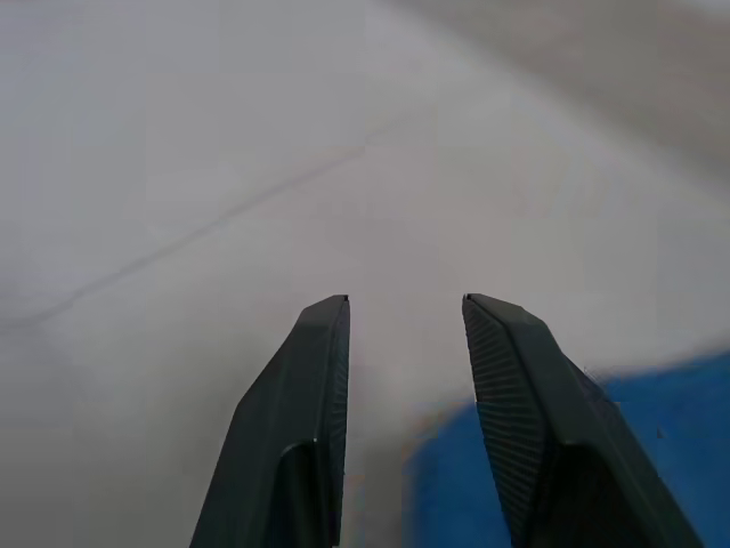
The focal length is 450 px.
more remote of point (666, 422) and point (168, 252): point (168, 252)
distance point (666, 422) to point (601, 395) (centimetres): 8.5
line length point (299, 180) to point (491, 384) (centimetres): 12.7
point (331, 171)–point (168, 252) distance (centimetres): 7.2
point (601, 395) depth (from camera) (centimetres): 6.4
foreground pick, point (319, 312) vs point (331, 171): point (319, 312)
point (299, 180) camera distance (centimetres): 18.2
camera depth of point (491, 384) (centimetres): 8.0
